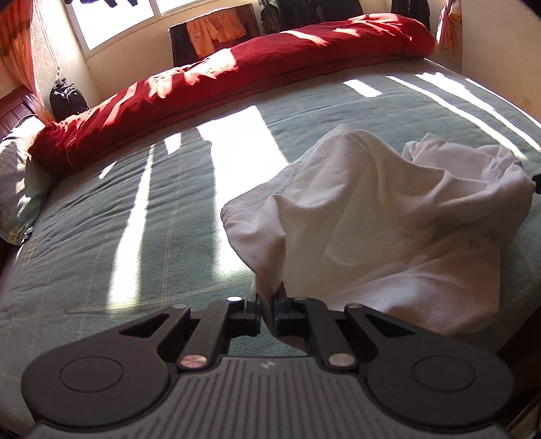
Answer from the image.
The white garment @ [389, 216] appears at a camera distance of 7.4in.
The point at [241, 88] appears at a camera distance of 28.5in.
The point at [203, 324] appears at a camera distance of 3.2in.
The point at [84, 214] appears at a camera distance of 19.9in.
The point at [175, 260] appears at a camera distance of 13.2in.
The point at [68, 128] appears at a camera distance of 31.3in.
